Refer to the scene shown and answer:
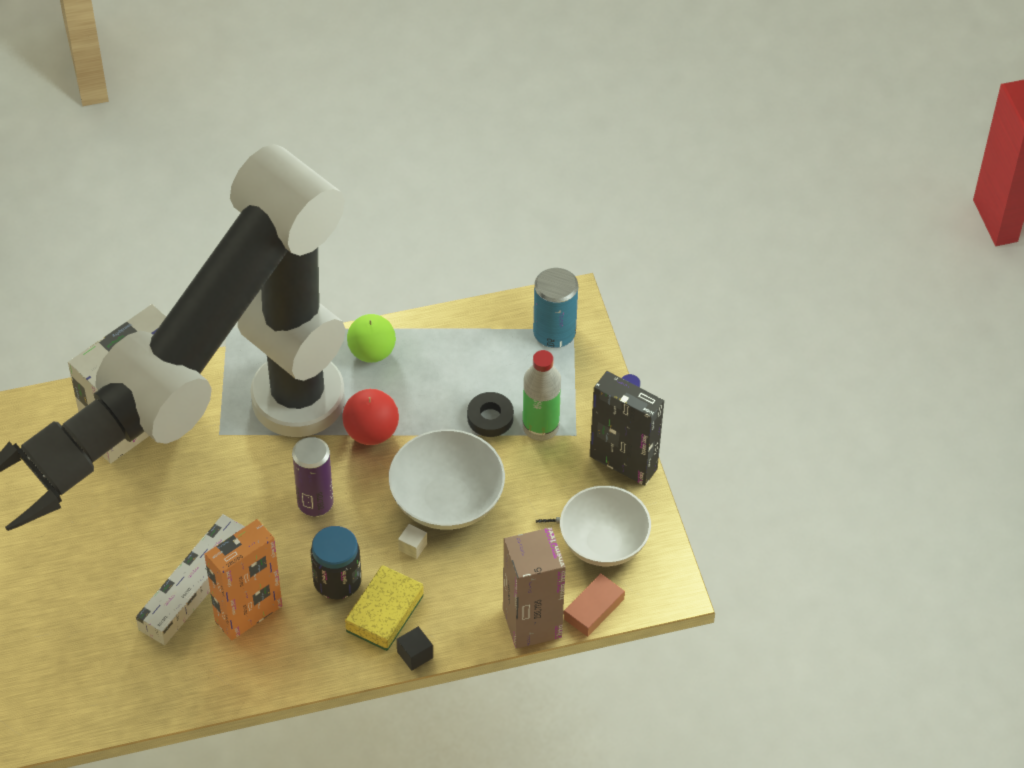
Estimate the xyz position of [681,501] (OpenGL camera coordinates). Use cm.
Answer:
(29.7, -20.6, -450.6)

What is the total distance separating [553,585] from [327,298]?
4.529ft

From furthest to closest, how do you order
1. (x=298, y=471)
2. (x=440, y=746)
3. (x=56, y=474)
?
(x=440, y=746) > (x=298, y=471) > (x=56, y=474)

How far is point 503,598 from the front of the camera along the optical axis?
3632 millimetres

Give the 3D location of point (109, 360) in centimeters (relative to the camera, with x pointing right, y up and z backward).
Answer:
(-53.9, 3.1, -344.8)

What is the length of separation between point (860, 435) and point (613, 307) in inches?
20.46

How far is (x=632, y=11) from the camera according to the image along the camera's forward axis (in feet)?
17.076

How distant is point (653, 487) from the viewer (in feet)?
12.432

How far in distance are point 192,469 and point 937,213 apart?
5.735ft

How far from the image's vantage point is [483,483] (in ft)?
12.389

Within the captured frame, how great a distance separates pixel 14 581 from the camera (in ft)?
12.081

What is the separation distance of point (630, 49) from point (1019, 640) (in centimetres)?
149.4

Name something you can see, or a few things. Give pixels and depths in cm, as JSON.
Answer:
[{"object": "bottle", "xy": [541, 398], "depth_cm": 374.9}, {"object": "bowl", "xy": [446, 479], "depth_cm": 378.9}]

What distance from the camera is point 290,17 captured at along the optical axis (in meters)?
5.185

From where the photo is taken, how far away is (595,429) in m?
3.756

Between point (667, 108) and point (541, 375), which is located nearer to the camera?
point (541, 375)

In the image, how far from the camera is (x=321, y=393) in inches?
150.93

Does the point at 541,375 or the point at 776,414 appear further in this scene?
the point at 776,414
